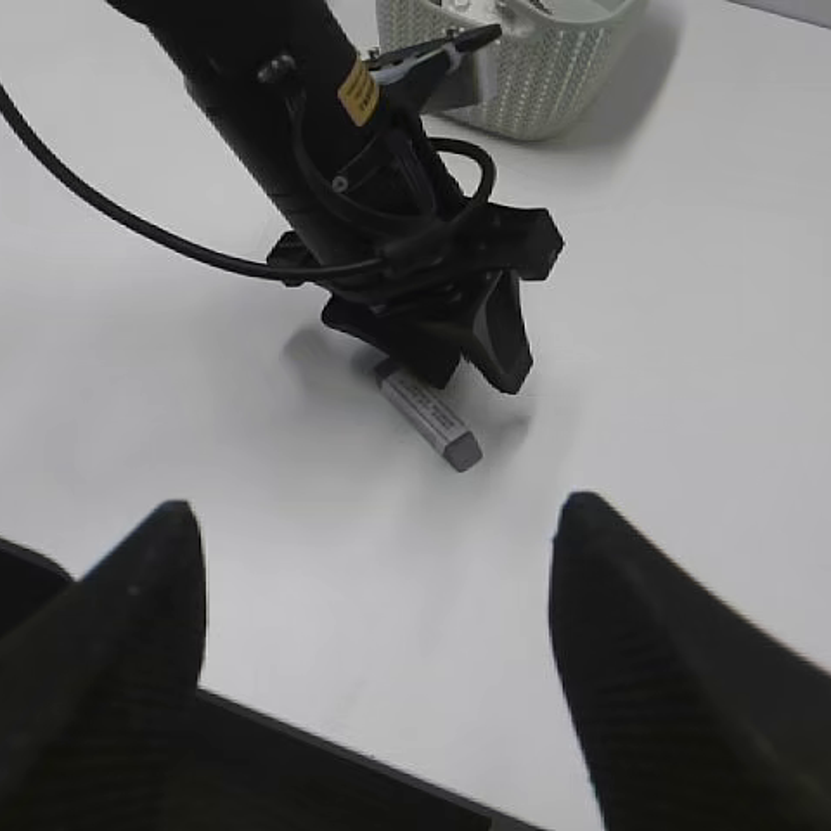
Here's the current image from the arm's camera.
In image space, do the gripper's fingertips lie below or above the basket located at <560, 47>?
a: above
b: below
b: below
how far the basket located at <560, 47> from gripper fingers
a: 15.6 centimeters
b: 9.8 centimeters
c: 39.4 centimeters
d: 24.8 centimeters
c: 39.4 centimeters
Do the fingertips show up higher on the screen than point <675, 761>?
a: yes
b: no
a: yes
